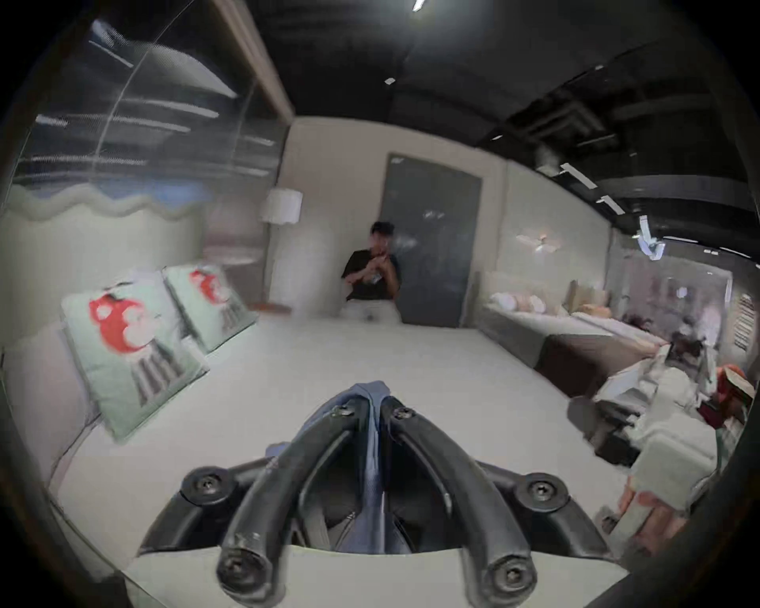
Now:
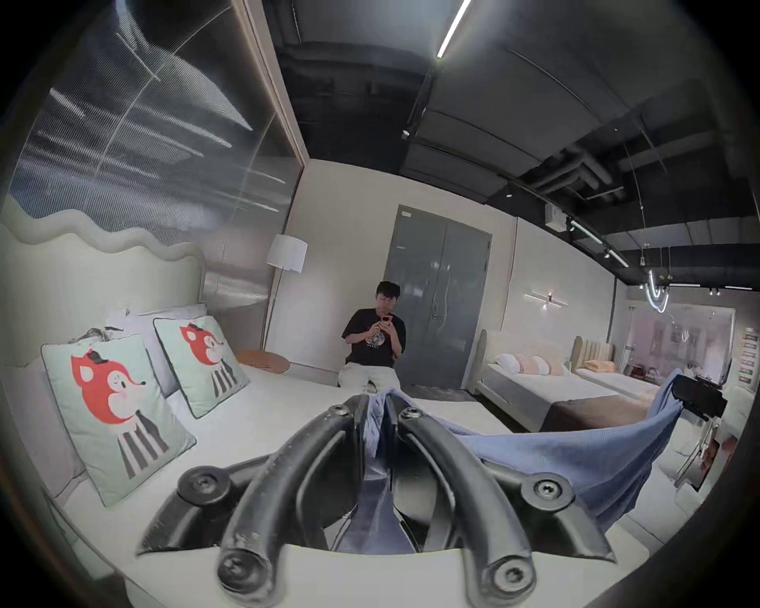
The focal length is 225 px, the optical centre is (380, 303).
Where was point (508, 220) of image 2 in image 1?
[499, 163]
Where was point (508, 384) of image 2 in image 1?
[504, 322]
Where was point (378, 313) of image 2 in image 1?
[373, 252]
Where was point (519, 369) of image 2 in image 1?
[515, 307]
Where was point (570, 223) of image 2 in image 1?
[561, 167]
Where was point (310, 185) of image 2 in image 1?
[298, 143]
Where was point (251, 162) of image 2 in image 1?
[239, 129]
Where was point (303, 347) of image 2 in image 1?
[305, 297]
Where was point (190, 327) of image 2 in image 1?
[197, 272]
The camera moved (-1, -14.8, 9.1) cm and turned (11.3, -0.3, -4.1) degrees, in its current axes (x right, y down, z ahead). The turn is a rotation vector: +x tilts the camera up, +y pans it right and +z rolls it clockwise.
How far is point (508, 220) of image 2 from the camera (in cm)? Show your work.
In image 1: (499, 163)
Lens distortion: too large to triangulate
Estimated depth ≈ 303.1 cm
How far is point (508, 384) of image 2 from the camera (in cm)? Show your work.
In image 1: (504, 322)
Lens distortion: too large to triangulate
Estimated depth ≈ 226.1 cm
